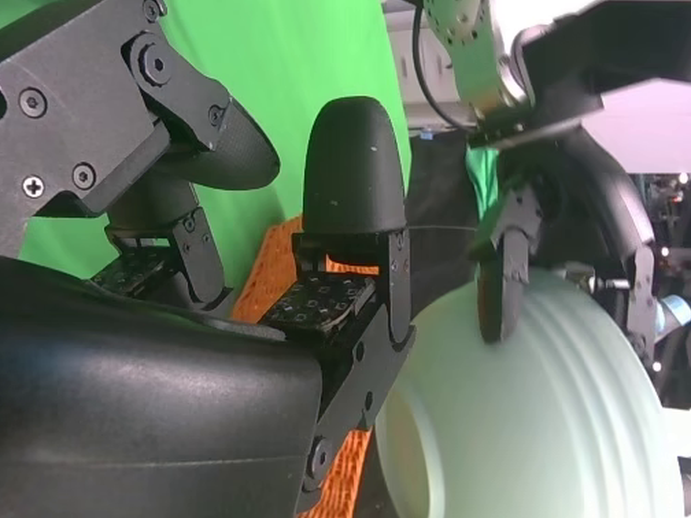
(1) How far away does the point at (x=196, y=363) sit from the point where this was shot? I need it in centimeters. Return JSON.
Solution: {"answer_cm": 7.9}
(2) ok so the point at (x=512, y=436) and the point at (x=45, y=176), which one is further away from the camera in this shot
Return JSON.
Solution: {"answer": "point at (x=512, y=436)"}
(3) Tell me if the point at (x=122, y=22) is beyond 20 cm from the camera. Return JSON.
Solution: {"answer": false}
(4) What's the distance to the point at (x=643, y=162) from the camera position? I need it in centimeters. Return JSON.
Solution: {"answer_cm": 241.5}
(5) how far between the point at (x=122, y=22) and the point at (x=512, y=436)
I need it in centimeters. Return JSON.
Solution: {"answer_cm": 23.7}
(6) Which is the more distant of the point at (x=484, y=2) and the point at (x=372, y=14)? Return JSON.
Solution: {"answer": "point at (x=372, y=14)"}
